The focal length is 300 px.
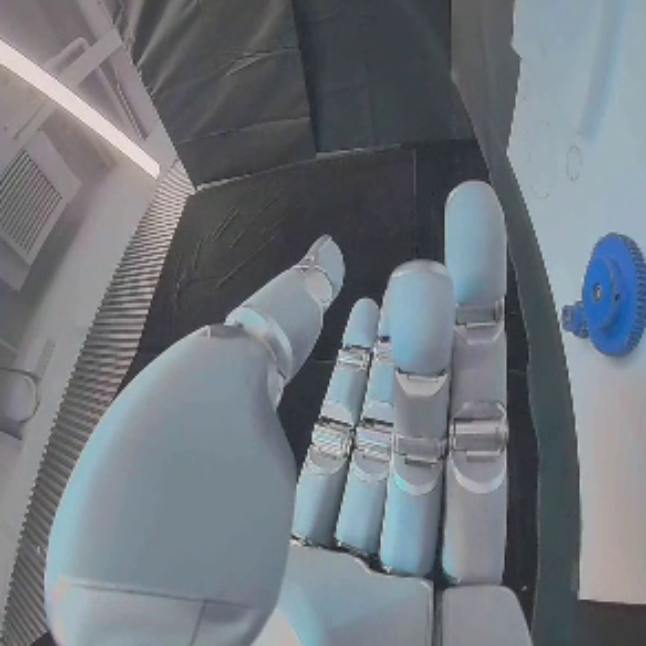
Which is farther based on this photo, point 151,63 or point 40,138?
point 40,138

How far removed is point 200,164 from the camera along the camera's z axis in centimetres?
123.2

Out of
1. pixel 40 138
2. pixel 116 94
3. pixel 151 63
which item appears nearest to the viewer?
pixel 151 63

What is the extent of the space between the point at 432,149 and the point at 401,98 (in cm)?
18.7

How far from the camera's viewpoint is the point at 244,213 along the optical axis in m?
1.143

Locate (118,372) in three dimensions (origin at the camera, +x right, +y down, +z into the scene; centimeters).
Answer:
(-87.0, 15.2, 107.3)

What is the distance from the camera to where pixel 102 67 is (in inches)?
62.56

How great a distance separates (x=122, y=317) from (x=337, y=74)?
124.1 cm

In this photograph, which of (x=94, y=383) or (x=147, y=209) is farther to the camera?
(x=147, y=209)

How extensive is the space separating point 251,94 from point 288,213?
419 millimetres

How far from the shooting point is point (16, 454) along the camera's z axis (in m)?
0.939

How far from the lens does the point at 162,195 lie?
1545 mm

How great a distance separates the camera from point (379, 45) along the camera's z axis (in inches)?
35.70

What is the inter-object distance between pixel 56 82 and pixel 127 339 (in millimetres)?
1099

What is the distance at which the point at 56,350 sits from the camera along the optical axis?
1.203 metres

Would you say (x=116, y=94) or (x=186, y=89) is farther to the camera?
(x=116, y=94)

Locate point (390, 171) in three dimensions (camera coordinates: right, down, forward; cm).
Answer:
(24.8, -43.7, 103.7)

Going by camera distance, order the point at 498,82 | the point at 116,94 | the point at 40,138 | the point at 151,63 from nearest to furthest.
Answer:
the point at 498,82, the point at 151,63, the point at 40,138, the point at 116,94

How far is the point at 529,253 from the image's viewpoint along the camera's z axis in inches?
11.23

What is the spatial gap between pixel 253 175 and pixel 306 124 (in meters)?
0.297

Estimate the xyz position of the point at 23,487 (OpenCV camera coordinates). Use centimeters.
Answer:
(-148.1, 62.1, 89.4)

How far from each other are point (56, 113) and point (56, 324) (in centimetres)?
112.3

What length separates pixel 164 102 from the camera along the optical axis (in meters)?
1.034
